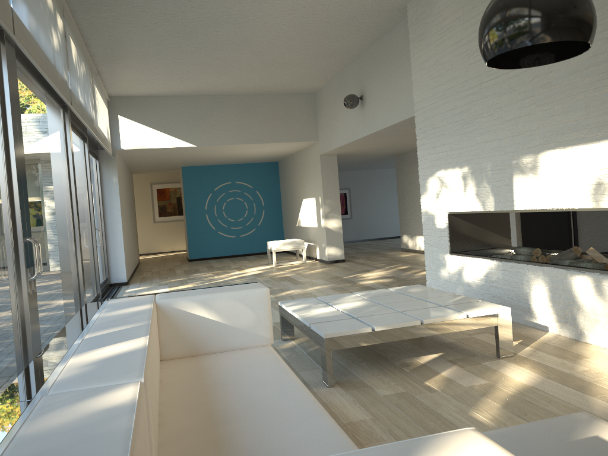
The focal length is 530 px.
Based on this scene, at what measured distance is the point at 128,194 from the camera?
10.8 metres

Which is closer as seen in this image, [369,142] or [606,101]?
[606,101]

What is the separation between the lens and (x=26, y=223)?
295cm

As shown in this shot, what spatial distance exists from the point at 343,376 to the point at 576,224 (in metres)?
5.76

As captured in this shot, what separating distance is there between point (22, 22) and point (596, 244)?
24.9 ft

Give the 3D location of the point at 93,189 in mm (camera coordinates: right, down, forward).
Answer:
(-3110, -466, 7779)

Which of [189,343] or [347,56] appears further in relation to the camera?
[347,56]

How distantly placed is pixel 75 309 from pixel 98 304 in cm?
228

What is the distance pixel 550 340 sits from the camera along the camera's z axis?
357cm

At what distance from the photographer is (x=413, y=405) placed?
8.61 feet

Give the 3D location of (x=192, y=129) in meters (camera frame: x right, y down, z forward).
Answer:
(-1.86, -1.54, 8.80)

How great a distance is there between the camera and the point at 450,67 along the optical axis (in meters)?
4.75

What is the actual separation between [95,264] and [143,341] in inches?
210

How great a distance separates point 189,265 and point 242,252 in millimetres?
1543

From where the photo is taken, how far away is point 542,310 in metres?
3.83

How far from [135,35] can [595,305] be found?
16.8 ft

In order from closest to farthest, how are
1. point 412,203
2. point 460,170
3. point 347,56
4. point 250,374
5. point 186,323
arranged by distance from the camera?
point 250,374 → point 186,323 → point 460,170 → point 347,56 → point 412,203

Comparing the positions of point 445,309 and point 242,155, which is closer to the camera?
point 445,309

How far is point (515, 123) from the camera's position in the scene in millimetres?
3959

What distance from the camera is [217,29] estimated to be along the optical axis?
5767 millimetres

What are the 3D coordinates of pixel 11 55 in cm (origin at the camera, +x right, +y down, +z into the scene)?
(-163, -92, 293)

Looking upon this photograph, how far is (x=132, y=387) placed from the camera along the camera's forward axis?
3.84 feet

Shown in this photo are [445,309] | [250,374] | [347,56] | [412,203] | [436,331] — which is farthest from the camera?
[412,203]
